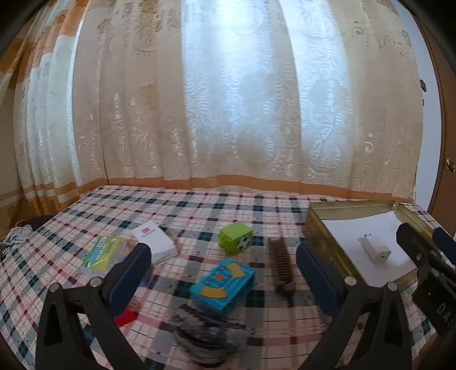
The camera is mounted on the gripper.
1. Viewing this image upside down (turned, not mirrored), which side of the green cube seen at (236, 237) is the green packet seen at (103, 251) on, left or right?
right
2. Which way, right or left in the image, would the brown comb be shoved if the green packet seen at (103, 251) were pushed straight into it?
right
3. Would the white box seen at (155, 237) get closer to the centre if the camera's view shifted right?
no
